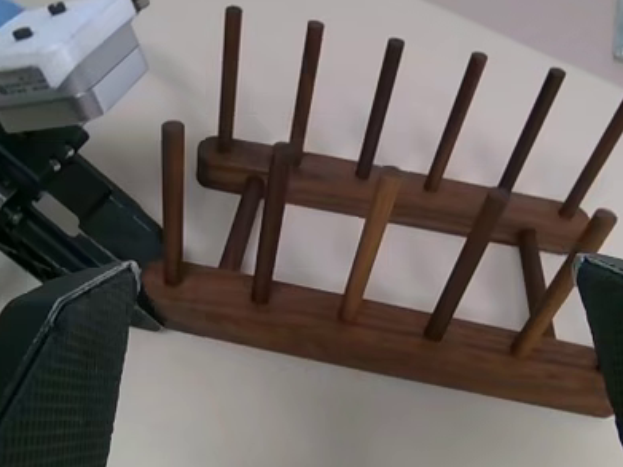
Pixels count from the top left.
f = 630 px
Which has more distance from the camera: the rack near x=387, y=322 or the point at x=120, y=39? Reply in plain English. Comparing the point at x=120, y=39 with the rack near x=387, y=322, the object at greater depth is the rack near x=387, y=322.
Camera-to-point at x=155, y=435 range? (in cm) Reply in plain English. From where the picture was taken, the point at x=155, y=435 is about 24 cm away.
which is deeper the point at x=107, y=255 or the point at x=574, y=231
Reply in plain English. In this photo, of the point at x=107, y=255 and the point at x=574, y=231, the more distant one is the point at x=574, y=231.
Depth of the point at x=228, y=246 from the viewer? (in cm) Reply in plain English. From the viewpoint of this photo, the point at x=228, y=246 is 29 cm away.
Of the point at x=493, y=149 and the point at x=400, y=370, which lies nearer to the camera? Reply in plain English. Of the point at x=493, y=149 and the point at x=400, y=370, the lower depth value goes to the point at x=400, y=370.
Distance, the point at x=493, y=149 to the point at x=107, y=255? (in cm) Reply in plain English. From the point at x=493, y=149 to the point at x=107, y=255 it is 25 cm.
